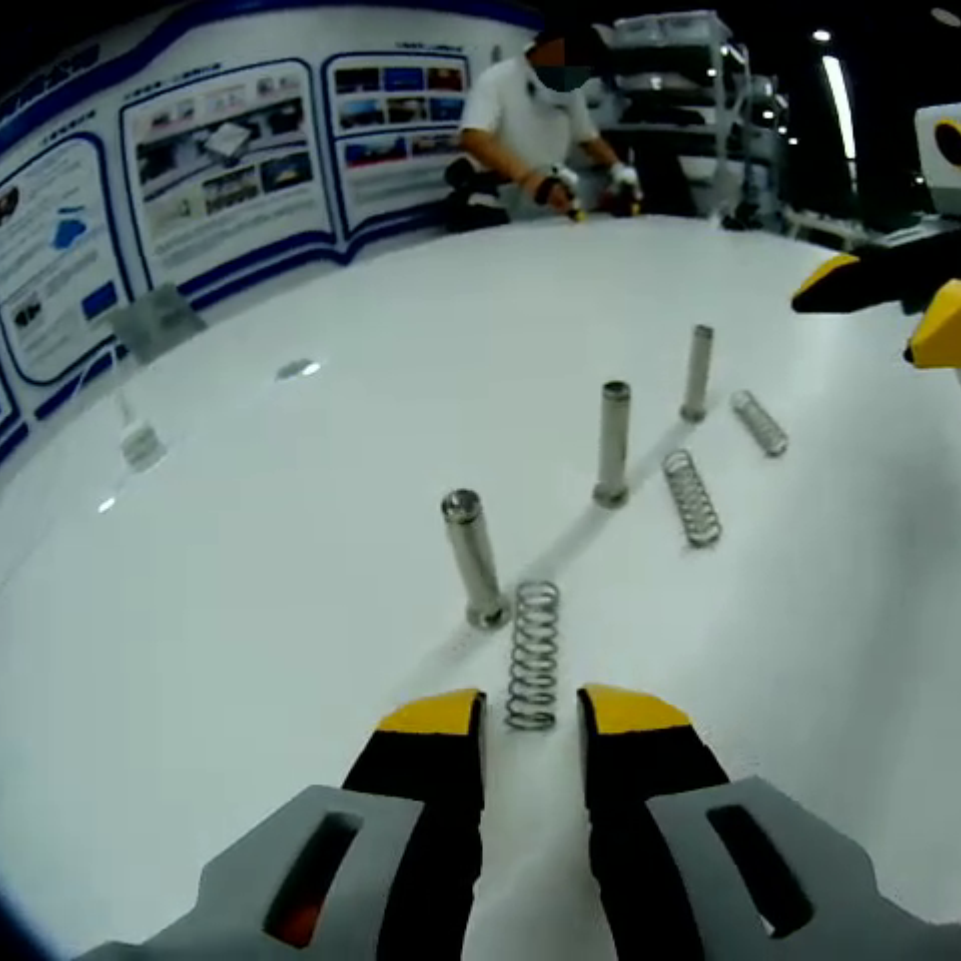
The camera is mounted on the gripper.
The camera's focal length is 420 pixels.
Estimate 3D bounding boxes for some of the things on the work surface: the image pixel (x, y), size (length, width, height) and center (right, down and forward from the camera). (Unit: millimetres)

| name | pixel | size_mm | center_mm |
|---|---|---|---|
| metal pin | [461, 509] | [14, 10, 58] | [-1, 29, 136] |

